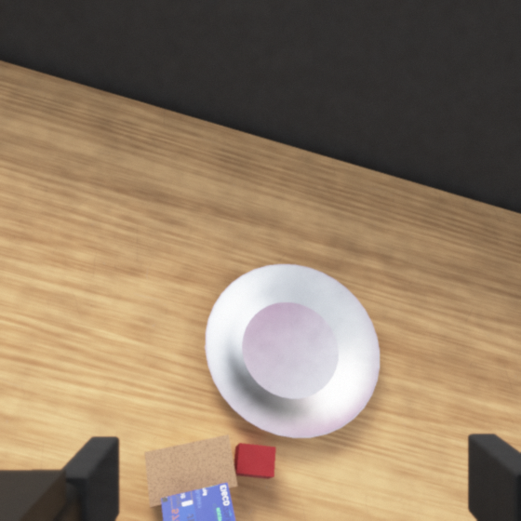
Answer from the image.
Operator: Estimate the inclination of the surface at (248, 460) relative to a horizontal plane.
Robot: approximately 0 deg
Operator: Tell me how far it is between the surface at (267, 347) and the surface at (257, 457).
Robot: approximately 13.7 cm
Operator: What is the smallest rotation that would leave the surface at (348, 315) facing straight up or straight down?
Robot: approximately 27 deg
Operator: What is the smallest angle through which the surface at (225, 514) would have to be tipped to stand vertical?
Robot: approximately 69 deg
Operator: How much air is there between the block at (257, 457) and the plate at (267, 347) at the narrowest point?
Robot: approximately 1.4 cm
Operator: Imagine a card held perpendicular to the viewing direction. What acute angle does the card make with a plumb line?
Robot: approximately 59 deg
